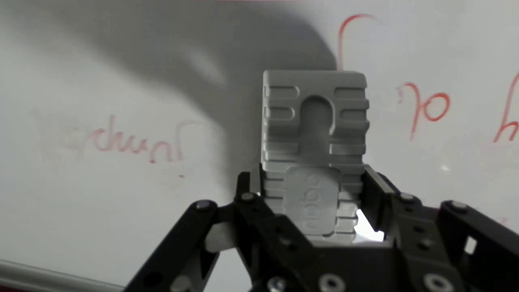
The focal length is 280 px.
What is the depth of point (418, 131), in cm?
22.1
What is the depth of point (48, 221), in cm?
25.1
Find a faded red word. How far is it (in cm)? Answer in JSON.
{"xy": [420, 108], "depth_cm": 21.3}
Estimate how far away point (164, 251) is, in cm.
9.2
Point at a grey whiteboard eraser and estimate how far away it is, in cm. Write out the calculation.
Pixel: (316, 104)
Opposite edges: (261, 155), (361, 158)
Span in the image = sqrt((361 - 261)^2 + (158 - 155)^2) = 100 px
True span: about 5.4 cm
Distance = focal length * true span / span in the image = 280 * 5.4 / 100 = 15.1 cm
